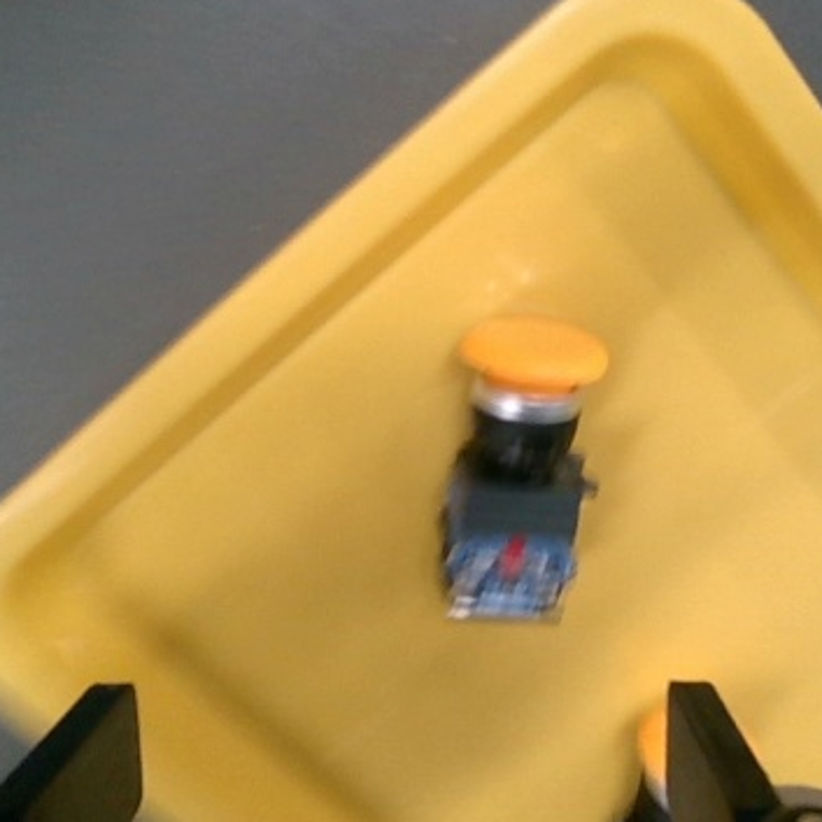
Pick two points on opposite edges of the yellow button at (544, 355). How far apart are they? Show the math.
True size ≈ 3.9 cm
Edge pixels: (462, 355), (606, 355)
Size in the image = 606 - 462 = 144 px
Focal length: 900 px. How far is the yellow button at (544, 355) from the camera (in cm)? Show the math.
Depth = focal length · true size / size in the image = 900 · 3.9 / 144 = 24.4 cm
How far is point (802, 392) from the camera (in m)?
0.274
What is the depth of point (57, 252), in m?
0.249
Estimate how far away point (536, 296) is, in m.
0.259
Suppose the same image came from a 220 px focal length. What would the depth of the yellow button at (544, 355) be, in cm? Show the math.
Depth = focal length · true size / size in the image = 220 · 3.9 / 144 = 6.0 cm
